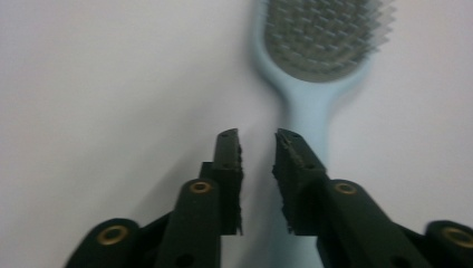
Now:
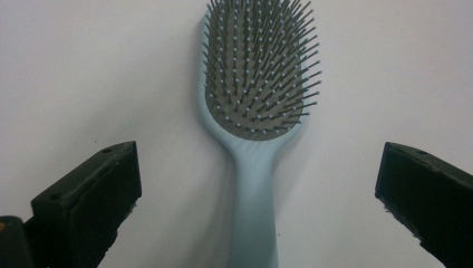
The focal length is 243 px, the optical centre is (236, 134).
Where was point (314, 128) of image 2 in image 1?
[379, 83]
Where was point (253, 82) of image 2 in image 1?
[315, 20]
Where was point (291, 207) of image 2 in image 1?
[348, 162]
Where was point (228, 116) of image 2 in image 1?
[284, 55]
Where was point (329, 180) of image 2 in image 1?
[395, 139]
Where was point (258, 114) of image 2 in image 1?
[319, 52]
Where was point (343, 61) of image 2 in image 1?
[418, 13]
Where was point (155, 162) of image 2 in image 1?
[205, 104]
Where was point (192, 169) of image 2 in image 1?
[242, 113]
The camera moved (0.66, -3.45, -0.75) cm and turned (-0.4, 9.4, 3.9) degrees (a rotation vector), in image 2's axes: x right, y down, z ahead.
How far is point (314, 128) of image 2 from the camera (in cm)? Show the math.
In image 1: (379, 83)
Lens distortion: small
With the camera's turn undone = (379, 83) rotated by (0.4, -9.4, -3.9) degrees = (326, 78)
Parallax in y = 78 − 128 = -50 px
Pixels from centre = 78 − 134 = -56 px
Depth = (focal length × move down − pixels from centre × move ahead) / parallax = (243 × (-3.45) − (-56) × (-0.75)) / (-50) = (-838.35 − 42) / (-50) = -880.35 / (-50) = 17.6 cm
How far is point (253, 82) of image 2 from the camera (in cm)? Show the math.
In image 1: (315, 20)
Lens distortion: small
With the camera's turn undone = (315, 20) rotated by (0.4, -9.4, -3.9) degrees = (265, 18)
Parallax in y = 18 − 82 = -64 px
Pixels from centre = 18 − 134 = -116 px
Depth = (focal length × move down − pixels from centre × move ahead) / parallax = (243 × (-3.45) − (-116) × (-0.75)) / (-64) = (-838.35 − 87) / (-64) = -925.35 / (-64) = 14.5 cm
